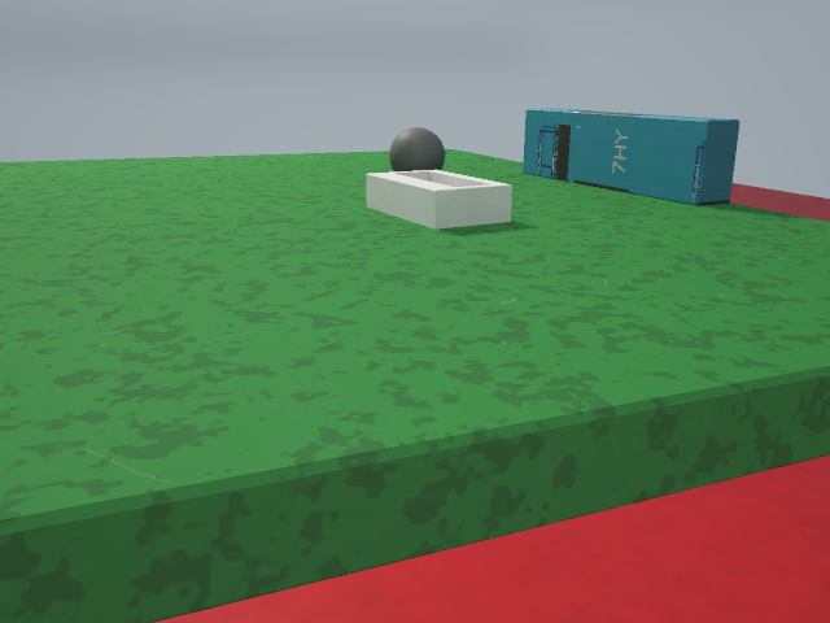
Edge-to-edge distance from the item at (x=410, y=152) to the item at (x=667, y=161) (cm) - 9.7 centimeters
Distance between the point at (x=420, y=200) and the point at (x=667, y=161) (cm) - 19.7 centimeters
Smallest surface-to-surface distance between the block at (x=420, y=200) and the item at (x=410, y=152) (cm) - 6.6 centimeters
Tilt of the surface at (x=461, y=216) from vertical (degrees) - 0°
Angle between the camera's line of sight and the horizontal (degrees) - 17°
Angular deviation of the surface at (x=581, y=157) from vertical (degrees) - 0°
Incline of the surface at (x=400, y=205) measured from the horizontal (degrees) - 90°
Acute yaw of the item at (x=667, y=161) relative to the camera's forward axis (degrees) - 28°
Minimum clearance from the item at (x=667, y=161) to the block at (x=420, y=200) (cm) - 14.4 centimeters
